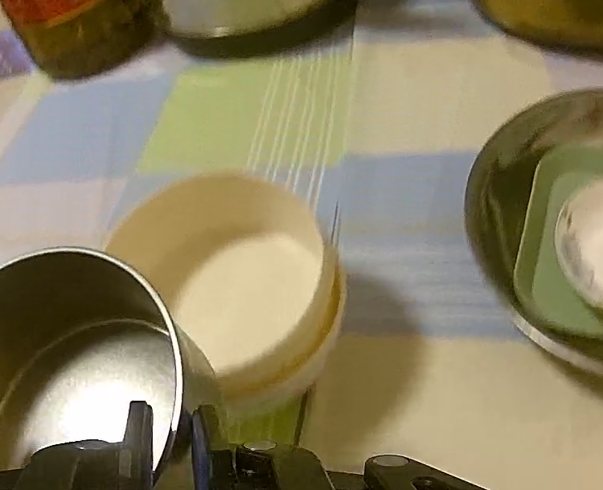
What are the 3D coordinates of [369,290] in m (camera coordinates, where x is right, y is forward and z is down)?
(0.040, 0.355, 0.026)

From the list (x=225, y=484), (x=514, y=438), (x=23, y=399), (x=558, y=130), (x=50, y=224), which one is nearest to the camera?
(x=225, y=484)

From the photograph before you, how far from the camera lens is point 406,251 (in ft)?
1.21

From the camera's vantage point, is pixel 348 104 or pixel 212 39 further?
pixel 212 39

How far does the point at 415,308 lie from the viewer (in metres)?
0.34

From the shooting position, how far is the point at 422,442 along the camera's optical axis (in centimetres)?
28.7

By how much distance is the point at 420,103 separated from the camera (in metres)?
0.46

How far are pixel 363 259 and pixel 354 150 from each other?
0.10m

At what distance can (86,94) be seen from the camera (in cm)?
59.9

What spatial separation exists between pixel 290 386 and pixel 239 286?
7.3 centimetres

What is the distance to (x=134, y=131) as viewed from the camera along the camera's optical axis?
53.0cm

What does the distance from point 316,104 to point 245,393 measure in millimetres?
296

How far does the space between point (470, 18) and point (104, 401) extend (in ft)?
1.56

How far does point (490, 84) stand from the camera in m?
0.45

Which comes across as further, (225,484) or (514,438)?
(514,438)

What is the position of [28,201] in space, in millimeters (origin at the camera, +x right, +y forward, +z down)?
(-242, 501, -41)

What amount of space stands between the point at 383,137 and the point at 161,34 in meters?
0.33

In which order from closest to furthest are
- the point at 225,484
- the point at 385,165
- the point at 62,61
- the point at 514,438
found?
1. the point at 225,484
2. the point at 514,438
3. the point at 385,165
4. the point at 62,61

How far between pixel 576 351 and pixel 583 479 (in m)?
0.06

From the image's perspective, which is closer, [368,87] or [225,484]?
[225,484]

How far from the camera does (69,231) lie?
460 mm

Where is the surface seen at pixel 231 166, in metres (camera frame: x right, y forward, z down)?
(-0.053, 0.464, -0.060)

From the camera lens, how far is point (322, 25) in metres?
0.55
